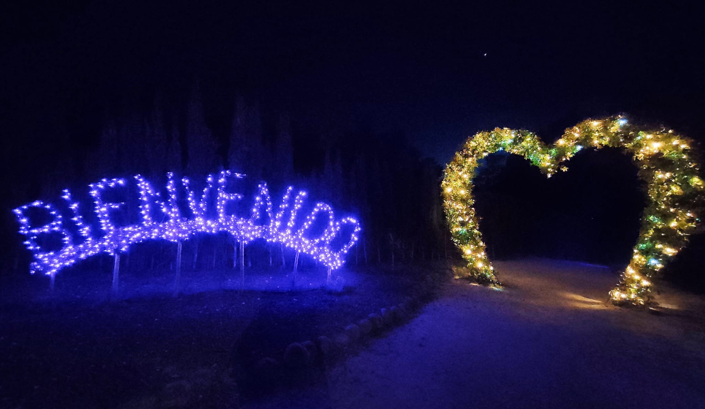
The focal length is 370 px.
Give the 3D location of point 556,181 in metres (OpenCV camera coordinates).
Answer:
(11.14, -1.23, 20.31)

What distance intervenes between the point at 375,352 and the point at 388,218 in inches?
371

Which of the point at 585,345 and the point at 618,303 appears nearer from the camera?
the point at 585,345

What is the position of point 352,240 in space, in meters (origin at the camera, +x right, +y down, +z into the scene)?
(0.00, 0.91, 9.35)

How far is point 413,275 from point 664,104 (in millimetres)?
8939

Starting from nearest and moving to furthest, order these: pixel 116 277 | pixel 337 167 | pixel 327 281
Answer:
pixel 116 277, pixel 327 281, pixel 337 167

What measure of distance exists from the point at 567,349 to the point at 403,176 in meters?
11.2

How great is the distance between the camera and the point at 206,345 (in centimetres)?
457

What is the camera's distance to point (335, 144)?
1458cm

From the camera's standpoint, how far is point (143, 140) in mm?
10344

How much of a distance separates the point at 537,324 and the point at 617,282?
690cm

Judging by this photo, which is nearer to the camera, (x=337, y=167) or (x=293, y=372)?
(x=293, y=372)

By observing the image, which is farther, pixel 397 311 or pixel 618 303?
pixel 618 303

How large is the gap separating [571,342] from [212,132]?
35.0 feet

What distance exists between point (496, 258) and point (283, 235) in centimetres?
1160

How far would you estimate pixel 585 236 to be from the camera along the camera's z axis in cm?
1845

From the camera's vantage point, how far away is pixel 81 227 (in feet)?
29.7

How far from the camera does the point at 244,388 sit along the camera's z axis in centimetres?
370

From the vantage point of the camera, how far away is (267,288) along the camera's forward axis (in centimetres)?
806

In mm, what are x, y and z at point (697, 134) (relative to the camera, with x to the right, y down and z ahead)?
(7908, -1597, 8523)

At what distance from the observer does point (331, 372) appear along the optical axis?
420cm

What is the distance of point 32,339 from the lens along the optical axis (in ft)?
15.1

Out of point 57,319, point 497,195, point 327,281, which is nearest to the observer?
point 57,319
